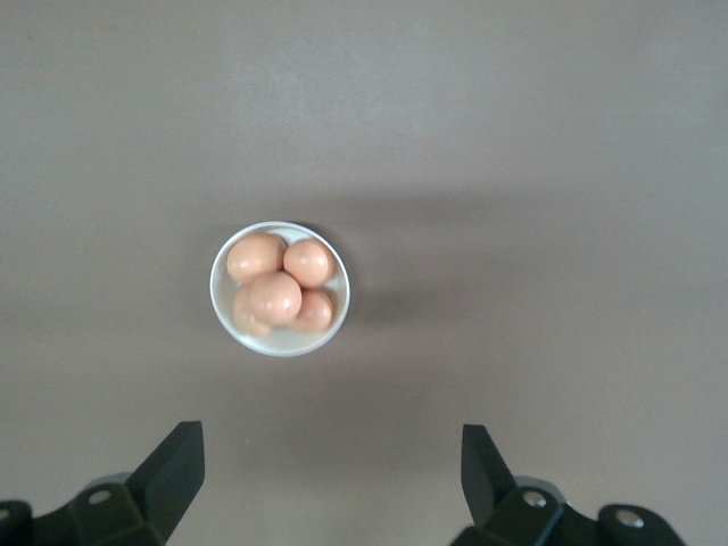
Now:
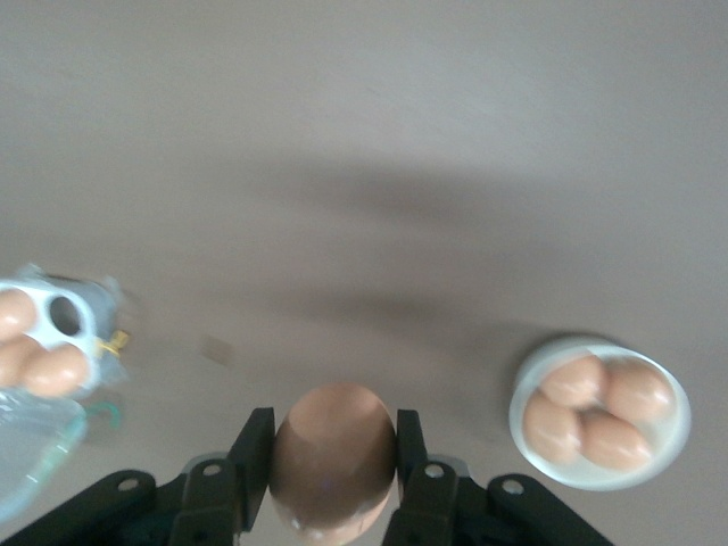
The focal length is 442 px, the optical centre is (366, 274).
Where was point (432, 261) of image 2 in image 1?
[132, 185]
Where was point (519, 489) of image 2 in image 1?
on the gripper
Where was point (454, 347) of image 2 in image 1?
[175, 261]
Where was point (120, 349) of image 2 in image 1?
out of view
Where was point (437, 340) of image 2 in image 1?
[159, 257]
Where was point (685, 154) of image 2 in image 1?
[303, 54]
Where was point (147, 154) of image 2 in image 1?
out of view
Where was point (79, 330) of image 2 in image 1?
out of view
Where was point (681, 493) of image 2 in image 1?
[405, 354]
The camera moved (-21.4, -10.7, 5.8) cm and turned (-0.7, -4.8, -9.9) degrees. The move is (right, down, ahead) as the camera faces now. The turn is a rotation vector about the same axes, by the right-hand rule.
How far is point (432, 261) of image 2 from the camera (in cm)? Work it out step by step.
Match in image 1: (132, 185)
Lens distortion: small
With the camera's turn undone = (132, 185) rotated by (0.7, 4.8, 9.9) degrees = (195, 148)
Disparity in x = 195 - 432 = -237 px
Pixels from centre = 195 - 366 = -171 px
Depth = (focal length × move right - pixels from centre × move ahead) / disparity = (442 × (-21.4) - (-171) × 5.8) / (-237) = (-9458.8 - (-991.8)) / (-237) = -8467 / (-237) = 35.7 cm
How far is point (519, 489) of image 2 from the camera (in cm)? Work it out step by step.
Match in image 1: it moves with the camera, so can't triangulate
Depth ≈ 10.5 cm
